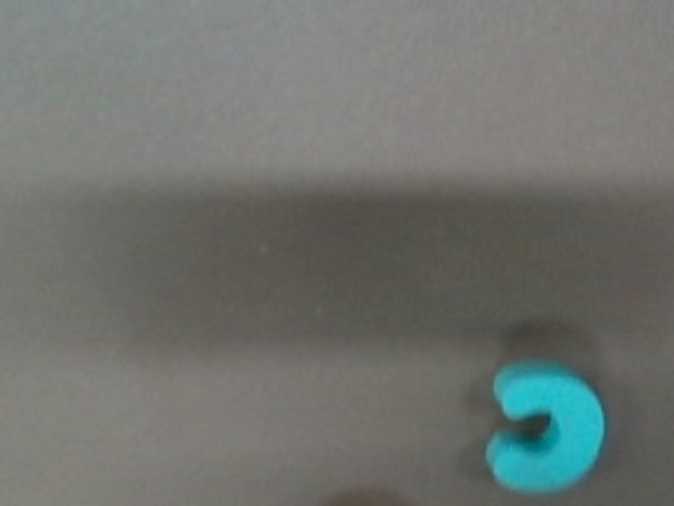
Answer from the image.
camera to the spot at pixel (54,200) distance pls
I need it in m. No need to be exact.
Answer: 0.17 metres
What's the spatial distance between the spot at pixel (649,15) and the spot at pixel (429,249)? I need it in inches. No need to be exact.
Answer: 2 inches
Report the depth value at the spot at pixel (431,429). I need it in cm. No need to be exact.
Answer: 18 centimetres
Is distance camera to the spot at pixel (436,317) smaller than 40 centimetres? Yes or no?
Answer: yes
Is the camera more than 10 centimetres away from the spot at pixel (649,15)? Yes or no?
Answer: yes
